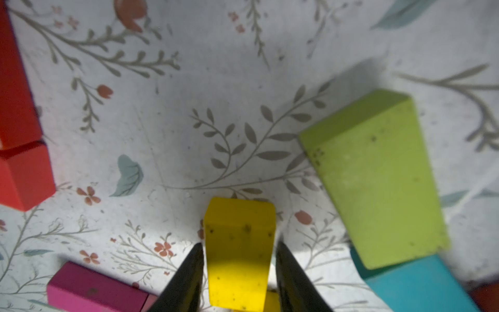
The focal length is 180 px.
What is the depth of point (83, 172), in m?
0.087
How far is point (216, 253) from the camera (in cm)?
7.8
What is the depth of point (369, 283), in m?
0.075
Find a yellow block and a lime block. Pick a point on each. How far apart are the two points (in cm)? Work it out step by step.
Yellow block: pixel (238, 251), depth ≈ 7.6 cm
Lime block: pixel (375, 178), depth ≈ 5.5 cm
Gap in the image plane ≈ 5.4 cm
Depth gap = 7.6 - 5.5 = 2.1 cm
Straight-line distance = sqrt(gap in the image plane^2 + depth gap^2) = sqrt(5.4^2 + 2.1^2) = 5.8 cm
